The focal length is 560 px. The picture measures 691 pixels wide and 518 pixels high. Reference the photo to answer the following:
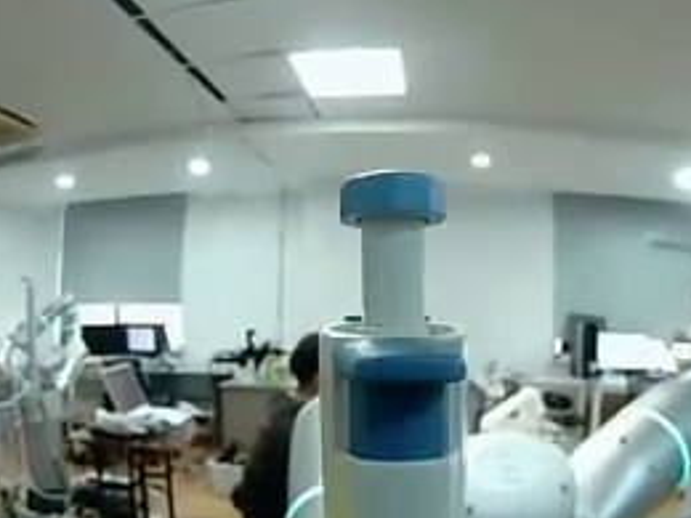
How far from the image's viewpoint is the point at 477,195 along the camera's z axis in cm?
539.2

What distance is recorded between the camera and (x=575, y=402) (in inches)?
179.21

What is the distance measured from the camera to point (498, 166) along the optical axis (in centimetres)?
466.8

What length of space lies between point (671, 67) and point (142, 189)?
4891mm

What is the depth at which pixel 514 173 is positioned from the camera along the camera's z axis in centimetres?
484.3

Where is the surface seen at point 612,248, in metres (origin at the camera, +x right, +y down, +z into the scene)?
(2.628, -0.167, 5.166)

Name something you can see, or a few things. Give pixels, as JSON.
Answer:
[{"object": "pipette", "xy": [394, 450]}]

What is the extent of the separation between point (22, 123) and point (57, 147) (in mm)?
526

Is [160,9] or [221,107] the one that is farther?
[221,107]

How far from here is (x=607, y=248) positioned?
5.17 meters

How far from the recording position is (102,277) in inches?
230.72

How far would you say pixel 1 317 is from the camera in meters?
4.99

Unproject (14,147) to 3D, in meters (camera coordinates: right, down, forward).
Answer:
(-2.687, -0.997, 3.986)

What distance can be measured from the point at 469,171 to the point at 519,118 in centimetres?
121.7

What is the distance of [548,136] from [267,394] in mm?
2673

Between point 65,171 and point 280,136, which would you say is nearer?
point 280,136

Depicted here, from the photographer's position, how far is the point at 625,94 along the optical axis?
307.3cm
